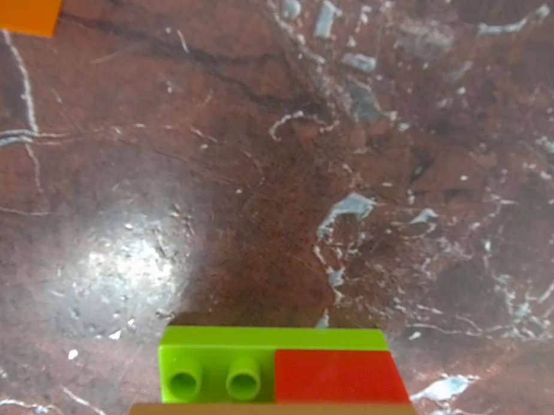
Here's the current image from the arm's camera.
The range from the camera to the spot at pixel (168,152) is 103 mm.
The camera sees the spot at pixel (470,404) at a depth of 126 mm.
The camera's distance to the spot at pixel (64,365) comes out to 120 mm.
Seen from the camera, the spot at pixel (224,68) lies at a depth of 98 mm.
Along the camera's viewing axis, the spot at pixel (396,285) is 114 mm out.
From the lens, the spot at pixel (398,203) is about 108 mm away.
